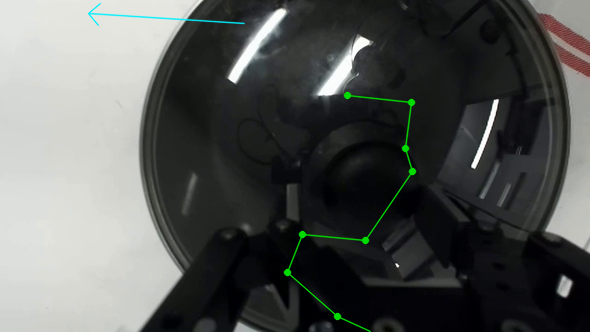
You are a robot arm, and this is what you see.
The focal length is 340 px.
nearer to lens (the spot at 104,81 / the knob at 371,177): The knob at 371,177.
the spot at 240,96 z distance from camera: 27 centimetres.
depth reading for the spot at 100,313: 35 centimetres.
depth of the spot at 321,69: 27 centimetres.
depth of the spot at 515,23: 19 centimetres.
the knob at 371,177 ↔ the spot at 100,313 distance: 34 centimetres.
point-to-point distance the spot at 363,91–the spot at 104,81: 22 centimetres.
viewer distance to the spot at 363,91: 27 centimetres.
